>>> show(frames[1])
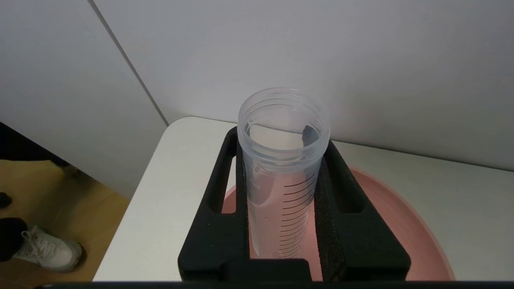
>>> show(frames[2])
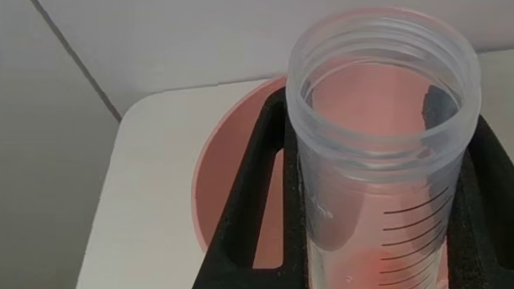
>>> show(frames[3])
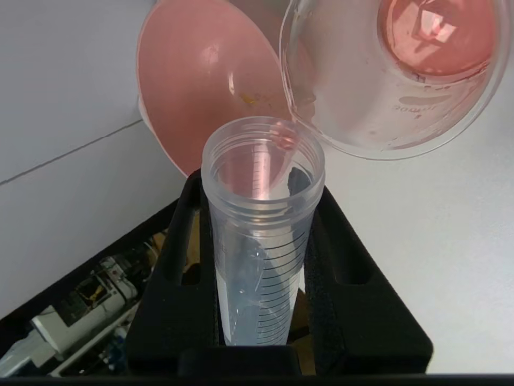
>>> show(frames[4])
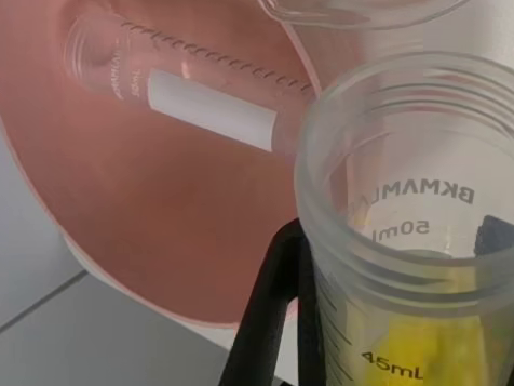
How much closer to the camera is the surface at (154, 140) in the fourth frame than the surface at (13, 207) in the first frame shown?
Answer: 30.1 inches.
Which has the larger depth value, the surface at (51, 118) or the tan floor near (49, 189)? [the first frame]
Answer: The tan floor near (49, 189).
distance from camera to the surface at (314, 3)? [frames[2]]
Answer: 13.9 inches.
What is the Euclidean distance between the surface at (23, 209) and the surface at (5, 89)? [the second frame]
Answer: 8.3 inches.
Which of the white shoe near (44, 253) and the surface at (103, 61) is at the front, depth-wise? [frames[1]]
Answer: The surface at (103, 61).
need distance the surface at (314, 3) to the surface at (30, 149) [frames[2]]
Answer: 11.8 inches.
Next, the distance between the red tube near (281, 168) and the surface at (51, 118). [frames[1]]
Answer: 17.9 inches.
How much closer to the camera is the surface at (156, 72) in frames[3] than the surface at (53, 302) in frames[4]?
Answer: 6.8 inches.
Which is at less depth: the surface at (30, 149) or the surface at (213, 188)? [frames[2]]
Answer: The surface at (213, 188).
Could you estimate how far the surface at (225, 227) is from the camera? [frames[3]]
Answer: 4.0 inches.
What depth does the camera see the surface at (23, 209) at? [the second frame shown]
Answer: 23.9 inches.
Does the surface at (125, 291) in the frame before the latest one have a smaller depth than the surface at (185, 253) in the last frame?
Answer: No.
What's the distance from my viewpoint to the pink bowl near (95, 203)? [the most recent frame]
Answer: 11.6 inches.
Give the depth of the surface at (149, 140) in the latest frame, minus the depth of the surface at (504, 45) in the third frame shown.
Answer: 4.6 inches.
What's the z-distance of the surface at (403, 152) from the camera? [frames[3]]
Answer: 5.6 inches.
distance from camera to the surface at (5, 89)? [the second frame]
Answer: 17.2 inches.
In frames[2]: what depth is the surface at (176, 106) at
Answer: 16.7 inches.
